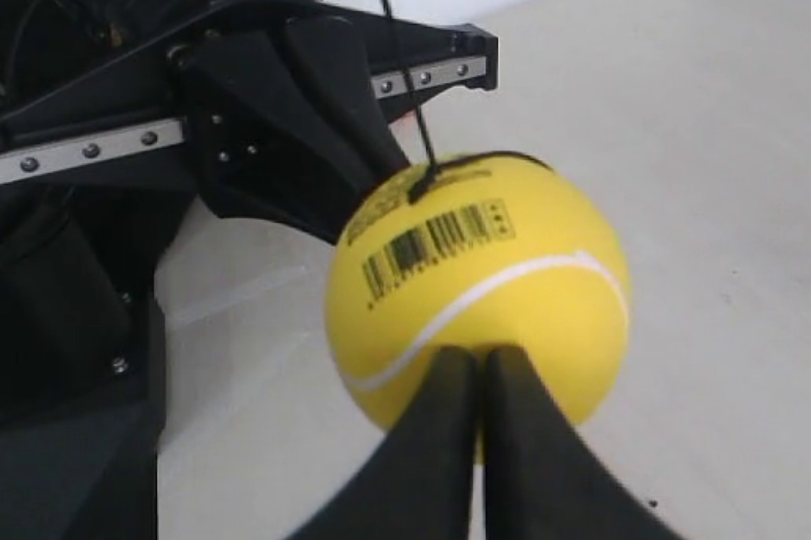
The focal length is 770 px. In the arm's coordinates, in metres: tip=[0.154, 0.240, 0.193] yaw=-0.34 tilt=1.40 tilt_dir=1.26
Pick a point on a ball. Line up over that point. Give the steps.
Ball: at (478, 286)
Where the gripper would land: (484, 400)
Offset right in the image: about 0.003 m
Offset up in the image: about 0.004 m
Image right, in the arm's axes = (cos(yaw), sin(yaw)) = (cos(-0.34), sin(-0.34)) = (0.943, -0.333)
Image up, in the arm's axes = (-sin(yaw), cos(yaw)) = (0.333, 0.943)
Move = offset right * image right + offset up * image up = 0.003 * (0.943, -0.333) + 0.004 * (0.333, 0.943) = (0.004, 0.003) m
Target = tip + move = (0.154, 0.240) + (0.004, 0.003) = (0.158, 0.243) m
Distance to move = sqrt(0.004^2 + 0.003^2) = 0.005 m
Lined up to begin with (within 0.02 m)? 0.005 < 0.02, so yes
